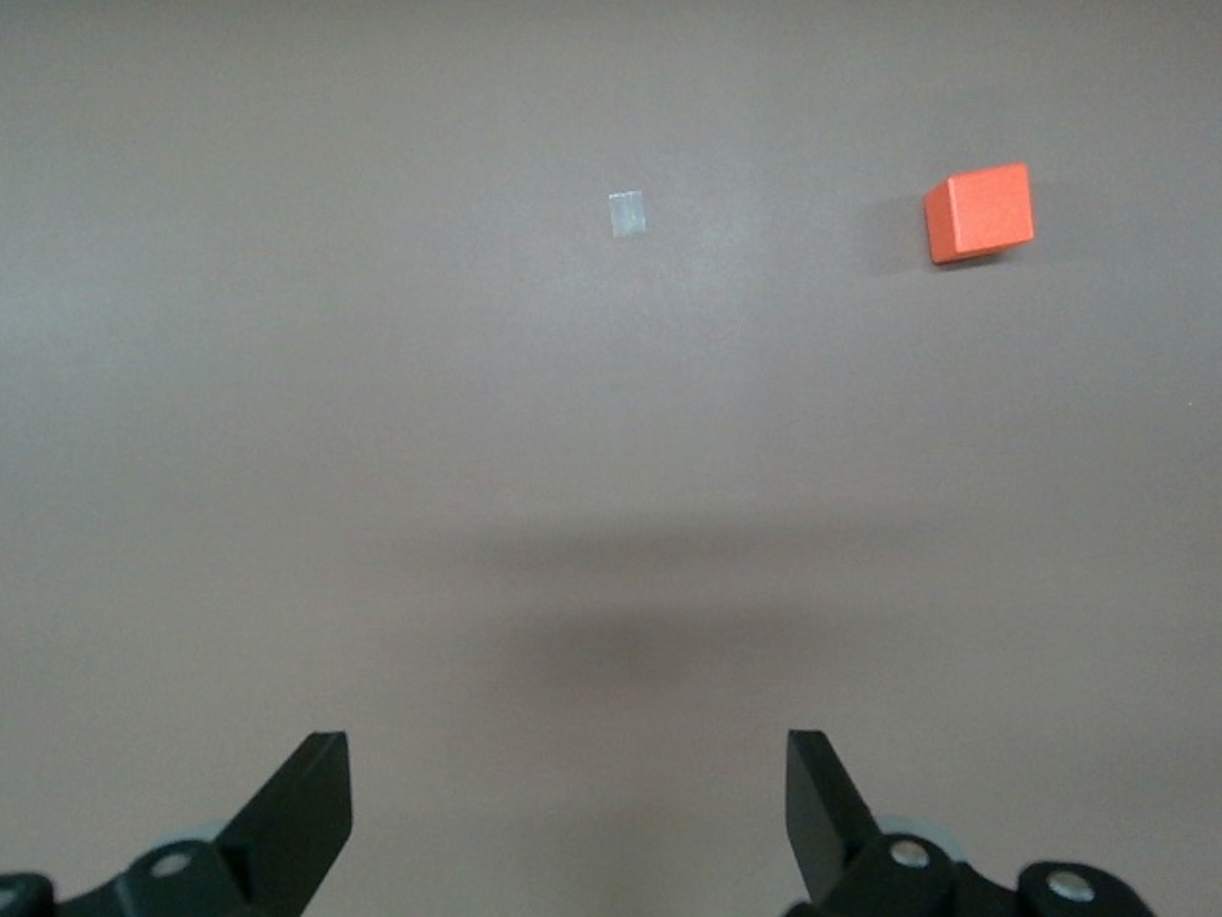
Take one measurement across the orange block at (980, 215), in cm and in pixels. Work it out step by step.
Real size ≈ 5.1 cm
Opposite edges: (972, 173), (987, 252)
Size in the image = √((987 − 972)² + (252 − 173)²) = 80 px
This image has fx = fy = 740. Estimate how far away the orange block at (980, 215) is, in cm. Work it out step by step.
Distance = focal length × real size / size in the image = 740 × 5.1 / 80 = 47.2 cm
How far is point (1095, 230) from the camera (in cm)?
51.0
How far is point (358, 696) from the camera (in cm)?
60.2
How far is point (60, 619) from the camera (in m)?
0.615
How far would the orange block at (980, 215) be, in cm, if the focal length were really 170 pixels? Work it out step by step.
Distance = focal length × real size / size in the image = 170 × 5.1 / 80 = 10.8 cm
